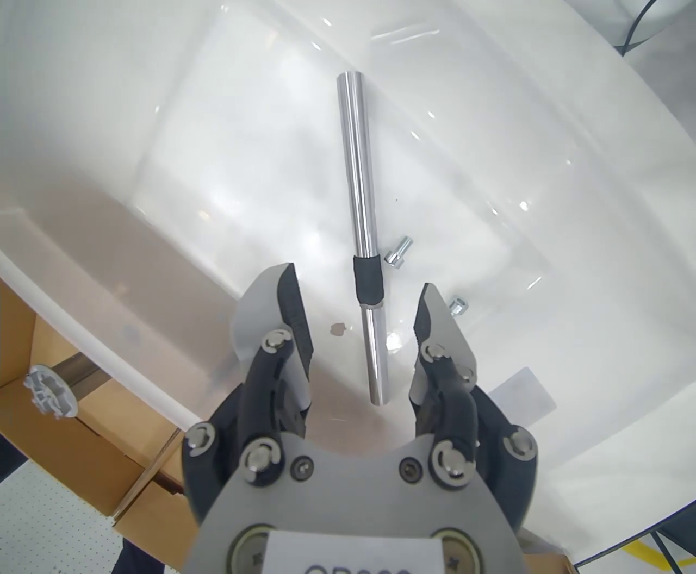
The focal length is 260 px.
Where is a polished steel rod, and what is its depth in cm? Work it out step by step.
Pixel: (360, 216)
Edge pixels: (349, 71), (380, 405)
Size in the image = √((380 - 349)² + (405 - 71)²) = 335 px
Physical size ≈ 23.0 cm
Distance from the camera = focal length · physical size / size in the image = 260 · 23.0 / 335 = 17.9 cm
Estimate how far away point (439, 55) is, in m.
0.134
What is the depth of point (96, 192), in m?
0.174
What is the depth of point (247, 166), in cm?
17.1
